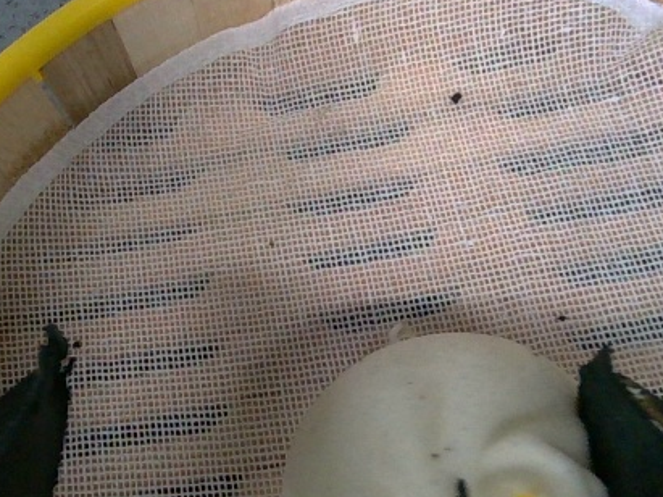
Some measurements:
<question>Compute the lateral displacement of the white bun at (x=470, y=484) from the center of the fingertips.</question>
<answer>Right 1.8 cm</answer>
<question>For this image, determine the depth of the white bun at (x=470, y=484).
a: 8.3 cm
b: 5.1 cm
c: 3.2 cm</question>
<answer>a</answer>
